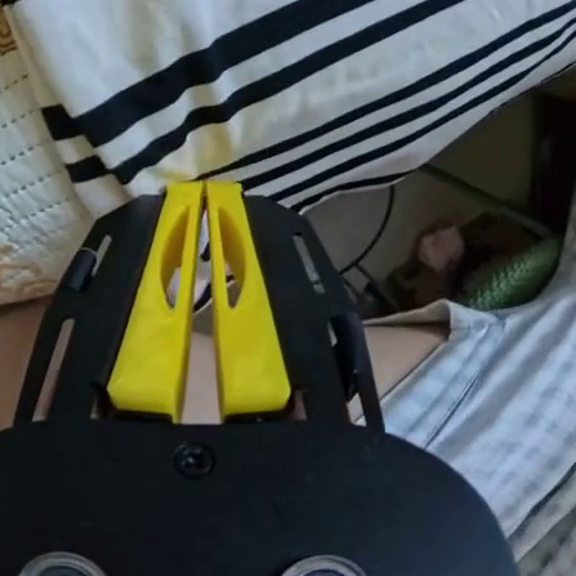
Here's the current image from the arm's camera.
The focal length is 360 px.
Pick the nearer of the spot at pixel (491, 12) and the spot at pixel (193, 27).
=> The spot at pixel (193, 27)
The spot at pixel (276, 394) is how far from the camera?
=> Roughly 7 cm
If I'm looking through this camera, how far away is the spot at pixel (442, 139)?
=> Roughly 23 cm
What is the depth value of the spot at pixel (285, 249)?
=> Roughly 10 cm
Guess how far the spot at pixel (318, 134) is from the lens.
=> Roughly 17 cm
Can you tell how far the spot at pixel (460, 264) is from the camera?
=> Roughly 104 cm
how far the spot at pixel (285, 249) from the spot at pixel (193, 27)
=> Roughly 10 cm
